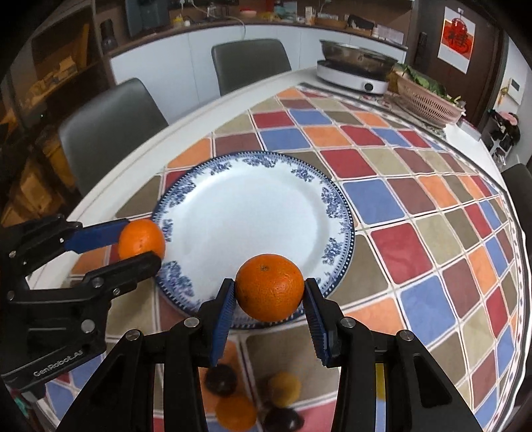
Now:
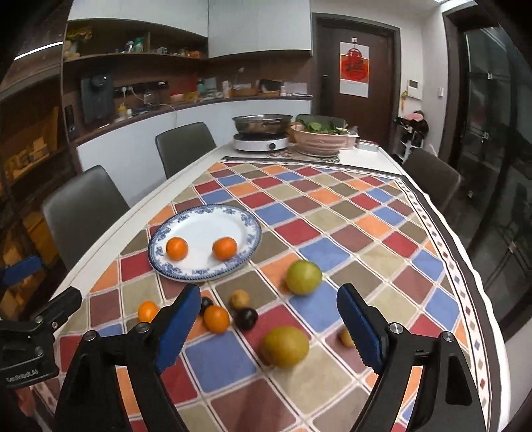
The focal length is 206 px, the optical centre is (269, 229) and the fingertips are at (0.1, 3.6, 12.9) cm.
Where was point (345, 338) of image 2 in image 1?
out of view
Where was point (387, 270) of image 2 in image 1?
[476, 355]
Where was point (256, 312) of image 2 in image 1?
[302, 420]
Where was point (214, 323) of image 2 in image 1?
[231, 429]
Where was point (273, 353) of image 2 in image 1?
out of view
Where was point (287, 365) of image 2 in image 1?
out of view
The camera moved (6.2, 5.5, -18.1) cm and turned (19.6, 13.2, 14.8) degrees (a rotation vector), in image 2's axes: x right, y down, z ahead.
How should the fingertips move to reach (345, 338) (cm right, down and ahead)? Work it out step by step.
Same point in image 1: out of view, so can't triangulate
Depth by eye ≈ 20.5 cm
Right of the camera ≈ 9.0 cm
Down from the camera ≈ 12.9 cm
Offset = (right, down, depth) - fingertips = (9.0, 12.9, 20.5) - (0.1, 3.6, 12.9) = (8.9, 9.3, 7.6) cm
Between the fingers? no
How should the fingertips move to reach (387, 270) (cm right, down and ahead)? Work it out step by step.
Same point in image 1: (476, 355)
Lens distortion: too large to triangulate
Depth by eye ≈ 30.3 cm
Right of the camera ≈ 20.2 cm
Down from the camera ≈ 7.0 cm
Offset = (right, down, depth) - fingertips = (20.2, 7.0, 30.3) - (0.1, 3.6, 12.9) = (20.1, 3.4, 17.4) cm
Between the fingers? no
